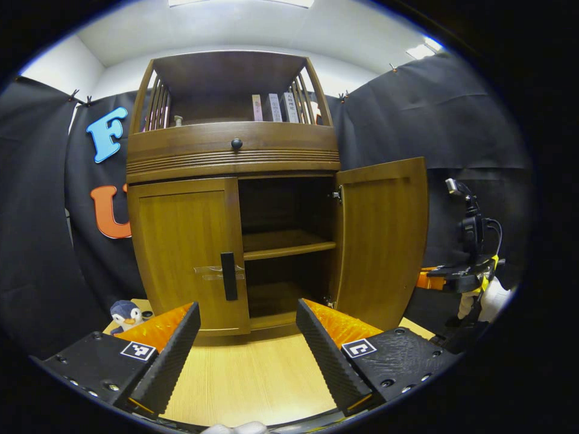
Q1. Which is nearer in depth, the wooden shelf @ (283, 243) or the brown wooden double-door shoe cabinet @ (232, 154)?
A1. The brown wooden double-door shoe cabinet

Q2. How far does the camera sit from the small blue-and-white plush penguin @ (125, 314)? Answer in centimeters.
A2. 31.9 centimetres

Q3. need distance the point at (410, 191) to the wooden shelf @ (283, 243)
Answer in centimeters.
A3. 37.0 centimetres

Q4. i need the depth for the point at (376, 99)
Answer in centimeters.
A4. 87.0 centimetres

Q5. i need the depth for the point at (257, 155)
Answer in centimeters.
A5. 41.5 centimetres

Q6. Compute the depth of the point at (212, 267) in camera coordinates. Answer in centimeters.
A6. 40.1 centimetres

